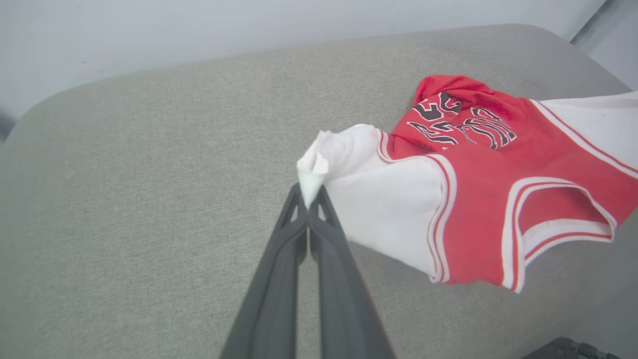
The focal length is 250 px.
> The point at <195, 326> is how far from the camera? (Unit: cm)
~21.2 cm.
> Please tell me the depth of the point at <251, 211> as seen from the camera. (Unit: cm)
~26.1 cm.
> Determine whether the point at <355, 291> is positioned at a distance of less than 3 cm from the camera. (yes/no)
No.
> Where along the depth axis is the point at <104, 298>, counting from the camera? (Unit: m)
~0.218 m.
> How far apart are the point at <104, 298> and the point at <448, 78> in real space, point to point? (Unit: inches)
~18.1 in.
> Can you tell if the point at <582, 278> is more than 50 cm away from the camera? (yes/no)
No.
